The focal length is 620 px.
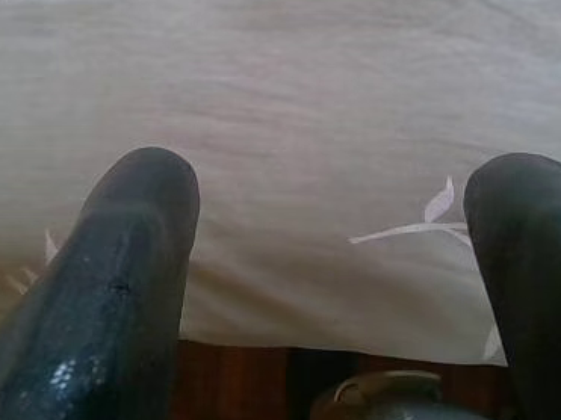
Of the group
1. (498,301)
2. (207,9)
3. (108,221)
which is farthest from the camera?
(207,9)

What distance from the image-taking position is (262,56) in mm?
239

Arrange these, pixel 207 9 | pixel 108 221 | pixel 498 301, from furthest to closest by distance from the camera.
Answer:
pixel 207 9 → pixel 498 301 → pixel 108 221

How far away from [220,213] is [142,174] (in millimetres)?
155

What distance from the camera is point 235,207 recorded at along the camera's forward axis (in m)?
0.243

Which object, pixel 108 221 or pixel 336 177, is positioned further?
pixel 336 177

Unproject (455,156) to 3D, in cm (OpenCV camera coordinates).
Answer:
(7.0, -2.1, 24.2)

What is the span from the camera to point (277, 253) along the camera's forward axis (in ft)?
0.814

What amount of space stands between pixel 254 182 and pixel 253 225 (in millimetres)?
18

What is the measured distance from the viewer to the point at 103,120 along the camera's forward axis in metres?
0.239

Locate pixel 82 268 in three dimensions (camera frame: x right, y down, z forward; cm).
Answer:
(-2.1, 0.6, 6.5)

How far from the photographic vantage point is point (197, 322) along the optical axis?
0.875 feet

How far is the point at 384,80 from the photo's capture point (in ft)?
0.787

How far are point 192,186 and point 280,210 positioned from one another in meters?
0.140

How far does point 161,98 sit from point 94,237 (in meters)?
0.177

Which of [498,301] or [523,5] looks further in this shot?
[523,5]

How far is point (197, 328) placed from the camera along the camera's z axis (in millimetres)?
269

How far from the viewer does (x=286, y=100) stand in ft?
0.786

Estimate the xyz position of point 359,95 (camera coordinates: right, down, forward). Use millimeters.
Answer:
(31, -45, 240)

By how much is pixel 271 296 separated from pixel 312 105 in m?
0.081

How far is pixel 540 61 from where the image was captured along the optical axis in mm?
242

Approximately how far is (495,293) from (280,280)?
16.2 cm
